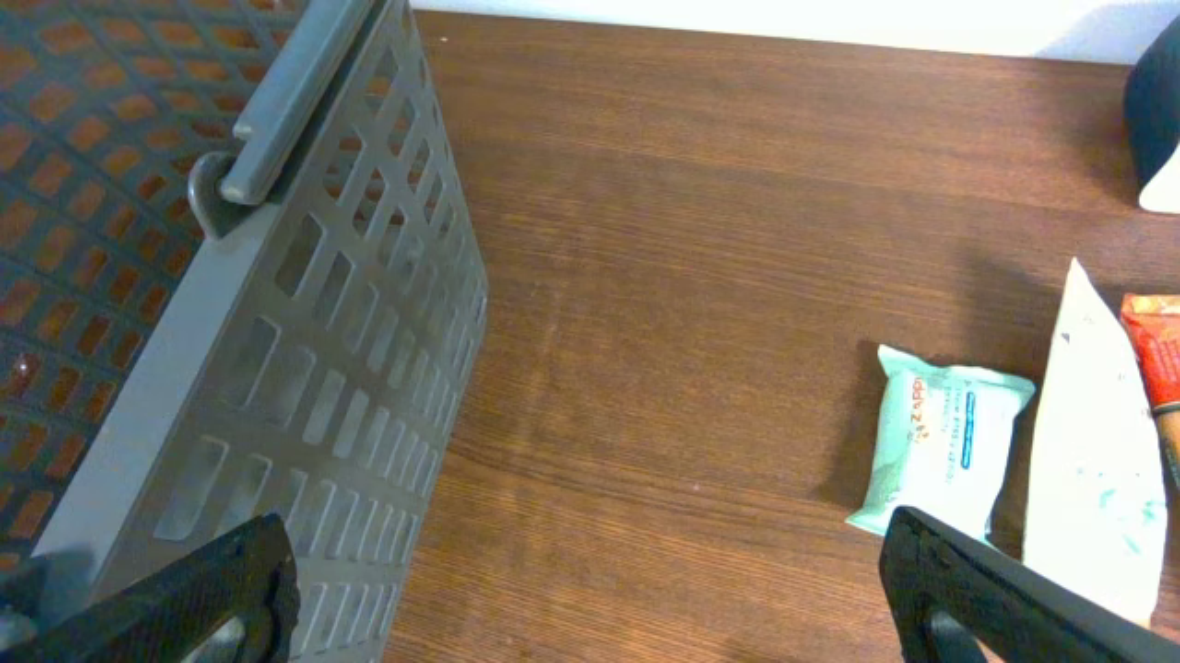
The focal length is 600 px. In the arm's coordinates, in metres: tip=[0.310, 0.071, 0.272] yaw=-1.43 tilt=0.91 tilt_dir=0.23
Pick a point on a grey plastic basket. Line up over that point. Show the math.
Grey plastic basket: at (279, 332)
Spot straight below the gripper: (645, 602)
Gap right in the picture ≈ -0.091 m
Gap up in the picture ≈ 0.060 m
Picture right, in the arm's axes = (cos(yaw), sin(yaw)) = (cos(-1.43), sin(-1.43)) = (0.140, -0.990)
Picture up, in the arm's axes = (-sin(yaw), cos(yaw)) = (0.990, 0.140)
Move = gap right × picture right + gap up × picture up = -0.091 × (0.140, -0.990) + 0.060 × (0.990, 0.140) = (0.047, 0.098) m
New position = tip + move = (0.310, 0.071) + (0.047, 0.098) = (0.357, 0.169) m
Length of the move = √(0.047² + 0.098²) = 0.109 m
Already lined up (within 0.02 m)? 0.109 ≥ 0.02, so no
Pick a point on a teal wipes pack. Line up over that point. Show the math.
Teal wipes pack: at (950, 466)
Spot straight below the gripper: (645, 602)
Gap right in the picture ≈ 0.168 m
Gap up in the picture ≈ 0.065 m
Picture right, in the arm's axes = (cos(yaw), sin(yaw)) = (cos(-1.43), sin(-1.43)) = (0.140, -0.990)
Picture up, in the arm's axes = (-sin(yaw), cos(yaw)) = (0.990, 0.140)
Move = gap right × picture right + gap up × picture up = 0.168 × (0.140, -0.990) + 0.065 × (0.990, 0.140) = (0.088, -0.157) m
New position = tip + move = (0.310, 0.071) + (0.088, -0.157) = (0.398, -0.086) m
Length of the move = √(0.088² + (-0.157)²) = 0.180 m
Already lined up (within 0.02 m)? 0.180 ≥ 0.02, so no
